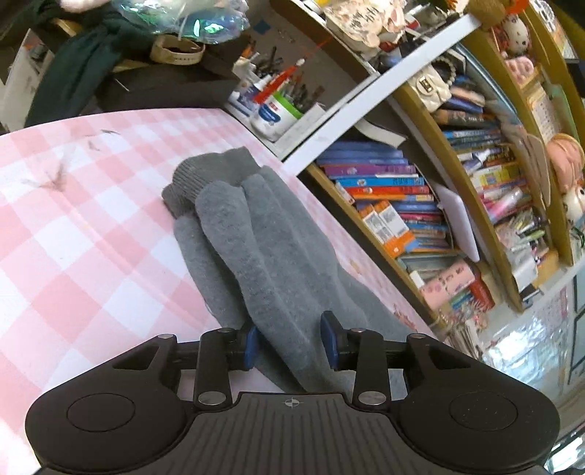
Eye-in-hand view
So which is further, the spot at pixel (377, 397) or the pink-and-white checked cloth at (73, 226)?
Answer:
The pink-and-white checked cloth at (73, 226).
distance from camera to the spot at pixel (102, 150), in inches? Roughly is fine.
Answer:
6 inches.
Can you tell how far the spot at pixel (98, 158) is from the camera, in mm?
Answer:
149 millimetres.
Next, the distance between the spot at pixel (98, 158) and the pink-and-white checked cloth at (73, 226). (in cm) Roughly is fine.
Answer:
7 centimetres.
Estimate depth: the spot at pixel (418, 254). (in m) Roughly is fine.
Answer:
0.73 metres.
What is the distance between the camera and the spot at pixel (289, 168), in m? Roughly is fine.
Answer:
0.56 metres.
